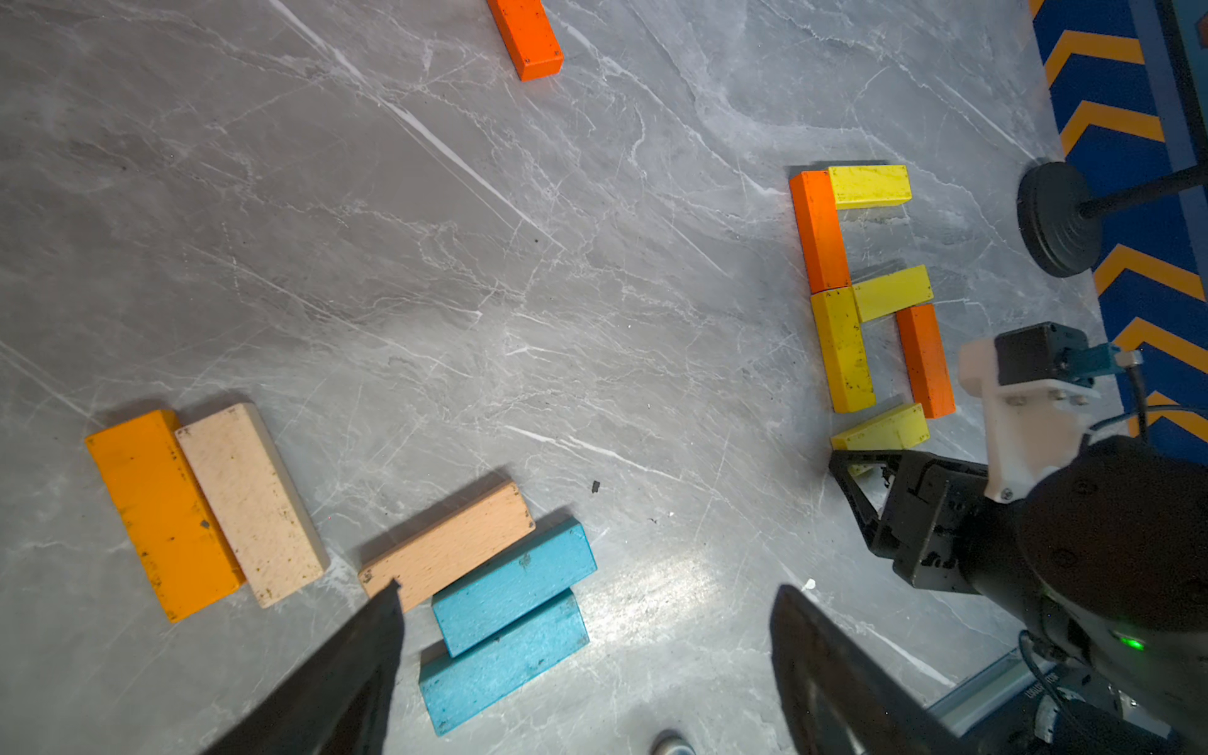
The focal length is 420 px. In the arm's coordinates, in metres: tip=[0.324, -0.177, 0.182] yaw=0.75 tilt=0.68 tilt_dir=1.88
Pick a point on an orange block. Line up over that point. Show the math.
Orange block: pixel (916, 321)
Spot straight below the gripper: (504, 503)
Error right in the image ≈ 0.342 m
Error up in the image ≈ 0.121 m
Image right, in the arm's axes = (cos(yaw), sin(yaw)) = (cos(0.75), sin(0.75)) = (0.732, 0.682)
Image up, in the arm's axes = (-sin(yaw), cos(yaw)) = (-0.682, 0.732)
Move = error right × image right + error up × image up = 0.342 × (0.732, 0.682) + 0.121 × (-0.682, 0.732) = (0.168, 0.322) m
Target = tip + move = (0.324, -0.177) + (0.168, 0.322) = (0.492, 0.145) m
Length of the move = √(0.168² + 0.322²) = 0.363 m
Lined up already (within 0.02 m)? 0.363 ≥ 0.02, so no
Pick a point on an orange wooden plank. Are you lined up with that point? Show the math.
Orange wooden plank: pixel (190, 564)
Spot straight below the gripper: (504, 503)
Error right in the image ≈ -0.141 m
Error up in the image ≈ -0.018 m
Image right, in the arm's axes = (cos(yaw), sin(yaw)) = (cos(0.75), sin(0.75)) = (0.732, 0.682)
Image up, in the arm's axes = (-sin(yaw), cos(yaw)) = (-0.682, 0.732)
Move = error right × image right + error up × image up = -0.141 × (0.732, 0.682) + (-0.018) × (-0.682, 0.732) = (-0.091, -0.109) m
Target = tip + move = (0.324, -0.177) + (-0.091, -0.109) = (0.233, -0.286) m
Length of the move = √((-0.091)² + (-0.109)²) = 0.142 m
Lined up (within 0.02 m)? 0.142 ≥ 0.02, so no
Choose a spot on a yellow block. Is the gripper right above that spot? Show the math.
Yellow block: pixel (837, 318)
Spot straight below the gripper: (504, 503)
Error right in the image ≈ 0.253 m
Error up in the image ≈ 0.117 m
Image right, in the arm's axes = (cos(yaw), sin(yaw)) = (cos(0.75), sin(0.75)) = (0.732, 0.682)
Image up, in the arm's axes = (-sin(yaw), cos(yaw)) = (-0.682, 0.732)
Move = error right × image right + error up × image up = 0.253 × (0.732, 0.682) + 0.117 × (-0.682, 0.732) = (0.105, 0.258) m
Target = tip + move = (0.324, -0.177) + (0.105, 0.258) = (0.429, 0.081) m
Length of the move = √(0.105² + 0.258²) = 0.279 m
Lined up (within 0.02 m)? 0.279 ≥ 0.02, so no
